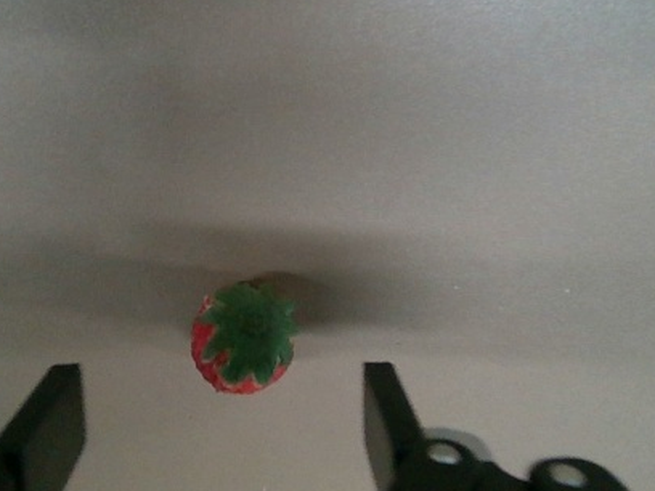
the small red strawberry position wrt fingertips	0.5 centimeters to the right, 1.1 centimeters up, 1.4 centimeters forward
